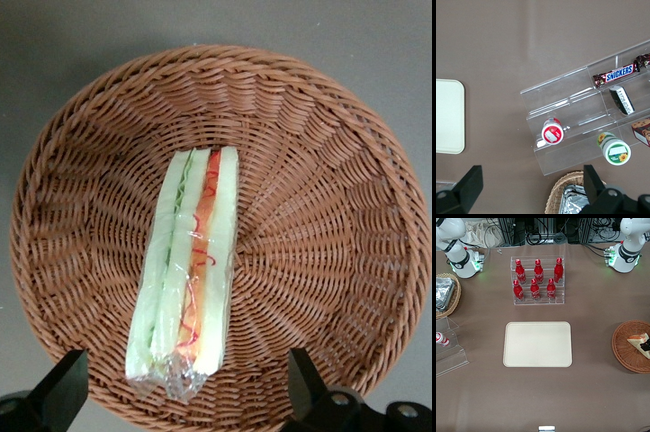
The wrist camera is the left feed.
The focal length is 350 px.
in the picture how much farther away the basket at (x=357, y=190) is than the sandwich at (x=186, y=275) 52 millimetres
Which one is farther, camera-wise: the point at (x=163, y=228) or the point at (x=295, y=46)? the point at (x=295, y=46)
Estimate depth: the point at (x=174, y=215). 220 millimetres
depth from camera for the point at (x=83, y=263) 296 millimetres
What distance is the point at (x=301, y=226) from the camera at? 264 millimetres
